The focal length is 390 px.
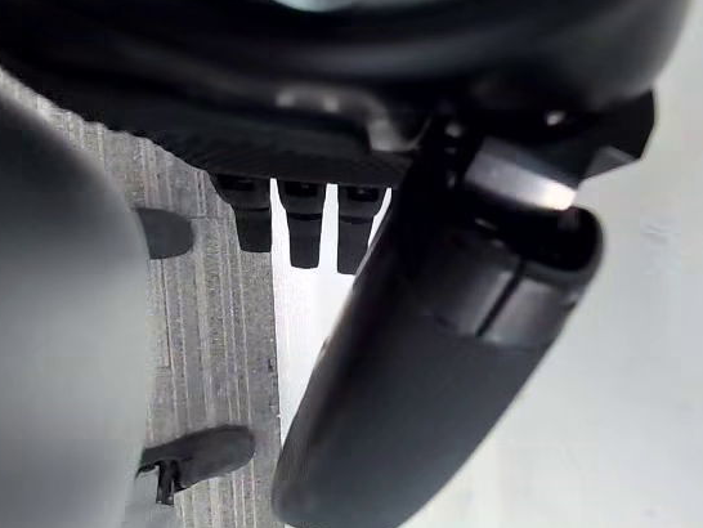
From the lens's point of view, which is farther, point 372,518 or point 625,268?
point 625,268

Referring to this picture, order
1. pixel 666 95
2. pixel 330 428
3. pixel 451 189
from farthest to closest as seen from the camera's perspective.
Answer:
pixel 666 95, pixel 330 428, pixel 451 189

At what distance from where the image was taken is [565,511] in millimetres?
147

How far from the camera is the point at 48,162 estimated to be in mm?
83

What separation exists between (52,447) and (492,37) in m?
0.103

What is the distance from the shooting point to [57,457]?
80 millimetres

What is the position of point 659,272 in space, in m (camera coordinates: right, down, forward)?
(0.091, 0.002, 0.111)

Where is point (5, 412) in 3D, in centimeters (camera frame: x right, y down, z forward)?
(-6.0, 2.6, 7.0)

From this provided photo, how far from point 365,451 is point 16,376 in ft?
0.211

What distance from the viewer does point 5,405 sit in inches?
2.75

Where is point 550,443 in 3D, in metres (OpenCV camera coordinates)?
(0.078, 0.071, 0.150)

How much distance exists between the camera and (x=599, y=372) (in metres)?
0.130

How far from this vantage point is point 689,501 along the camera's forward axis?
10.9cm

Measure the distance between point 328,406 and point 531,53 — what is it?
0.065m

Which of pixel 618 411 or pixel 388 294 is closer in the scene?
pixel 388 294

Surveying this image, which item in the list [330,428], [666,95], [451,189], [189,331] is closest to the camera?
[451,189]

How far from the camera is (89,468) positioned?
0.087m

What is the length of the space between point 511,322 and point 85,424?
8.9 cm

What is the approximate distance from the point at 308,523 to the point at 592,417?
0.342 ft

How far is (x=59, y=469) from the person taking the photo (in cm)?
8.0

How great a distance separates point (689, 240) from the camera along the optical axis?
104 mm

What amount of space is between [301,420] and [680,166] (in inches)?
4.73
